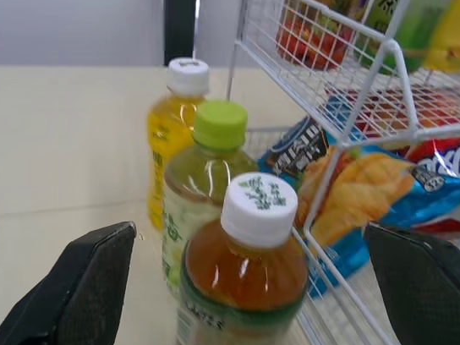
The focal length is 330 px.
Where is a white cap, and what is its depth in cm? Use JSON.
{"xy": [260, 201], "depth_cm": 13.5}
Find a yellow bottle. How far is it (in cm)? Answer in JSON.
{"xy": [171, 118], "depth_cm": 25.1}
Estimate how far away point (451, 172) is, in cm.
29.3
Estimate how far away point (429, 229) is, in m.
0.278
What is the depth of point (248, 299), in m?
0.143
